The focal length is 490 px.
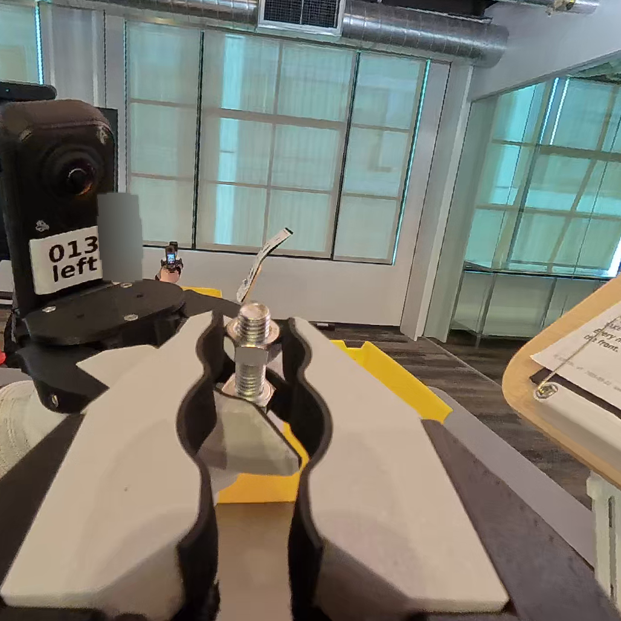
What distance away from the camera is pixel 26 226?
0.194 meters

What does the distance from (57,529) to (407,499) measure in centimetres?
5.4

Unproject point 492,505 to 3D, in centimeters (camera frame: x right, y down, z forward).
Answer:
(2.8, 3.2, 7.7)

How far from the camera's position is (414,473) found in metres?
0.082

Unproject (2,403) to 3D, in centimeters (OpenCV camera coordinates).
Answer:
(-17.6, 5.5, 25.4)

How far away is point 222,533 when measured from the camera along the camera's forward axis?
1.252 ft

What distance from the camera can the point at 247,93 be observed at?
513.4cm

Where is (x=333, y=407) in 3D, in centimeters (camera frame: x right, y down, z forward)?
(0.4, 2.0, 9.6)

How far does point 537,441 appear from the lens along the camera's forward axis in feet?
10.860

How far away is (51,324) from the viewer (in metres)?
0.196

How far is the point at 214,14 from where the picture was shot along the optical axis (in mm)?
4218

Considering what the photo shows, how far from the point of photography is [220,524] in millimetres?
394

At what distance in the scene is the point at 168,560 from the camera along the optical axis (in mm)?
62
